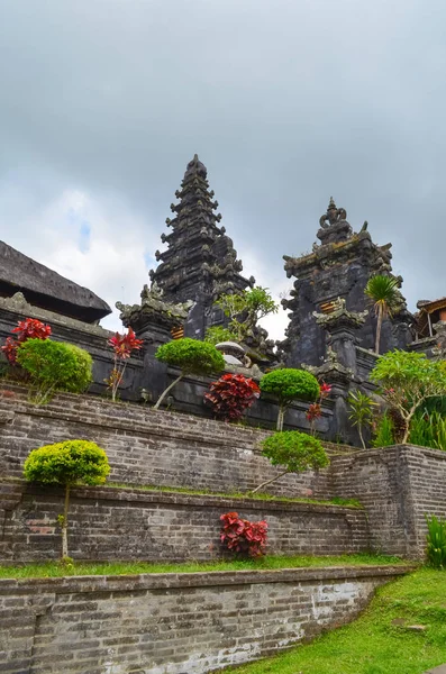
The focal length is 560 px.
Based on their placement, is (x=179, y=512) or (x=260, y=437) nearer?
(x=179, y=512)

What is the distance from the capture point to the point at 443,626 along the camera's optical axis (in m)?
6.79

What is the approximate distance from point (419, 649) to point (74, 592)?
4.00 metres

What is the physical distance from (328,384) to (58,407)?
802cm

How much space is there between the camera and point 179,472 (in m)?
9.12

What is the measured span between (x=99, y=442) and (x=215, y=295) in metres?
15.9

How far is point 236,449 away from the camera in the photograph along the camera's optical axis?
10047mm

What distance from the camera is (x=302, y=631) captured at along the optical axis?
277 inches

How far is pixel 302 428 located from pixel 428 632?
7129mm

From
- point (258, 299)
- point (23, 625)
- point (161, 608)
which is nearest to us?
point (23, 625)

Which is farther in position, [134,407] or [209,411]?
[209,411]

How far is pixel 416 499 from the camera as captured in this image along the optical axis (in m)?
9.63

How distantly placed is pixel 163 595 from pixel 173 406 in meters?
6.05

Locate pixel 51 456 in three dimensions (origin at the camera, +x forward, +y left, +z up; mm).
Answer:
(6227, 1911, -1330)

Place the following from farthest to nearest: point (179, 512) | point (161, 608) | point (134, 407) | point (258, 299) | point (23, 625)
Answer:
1. point (258, 299)
2. point (134, 407)
3. point (179, 512)
4. point (161, 608)
5. point (23, 625)

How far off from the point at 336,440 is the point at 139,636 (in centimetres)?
902

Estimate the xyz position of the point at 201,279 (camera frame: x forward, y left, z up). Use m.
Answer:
(25.03, 0.95, 2.59)

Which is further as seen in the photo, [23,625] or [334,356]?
[334,356]

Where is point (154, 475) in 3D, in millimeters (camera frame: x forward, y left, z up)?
(8812, 1078, -2183)

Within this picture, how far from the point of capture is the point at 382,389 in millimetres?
12961

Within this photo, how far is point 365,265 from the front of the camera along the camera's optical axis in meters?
22.4

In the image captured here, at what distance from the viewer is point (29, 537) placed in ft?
20.7

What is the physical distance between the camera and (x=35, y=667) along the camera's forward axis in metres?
4.92
